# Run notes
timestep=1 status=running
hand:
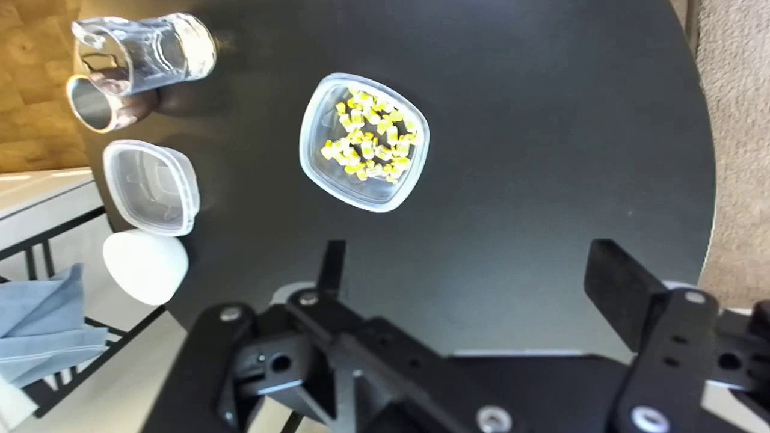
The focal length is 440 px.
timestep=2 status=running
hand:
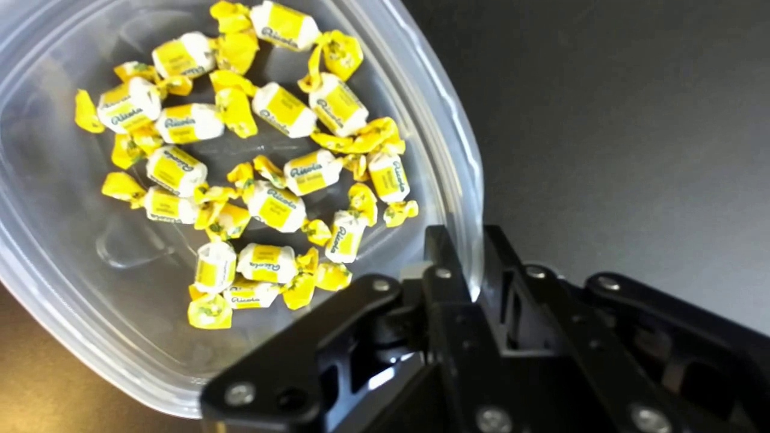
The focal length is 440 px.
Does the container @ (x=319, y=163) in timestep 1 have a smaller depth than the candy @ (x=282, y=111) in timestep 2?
No
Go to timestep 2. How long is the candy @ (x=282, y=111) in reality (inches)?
1.1
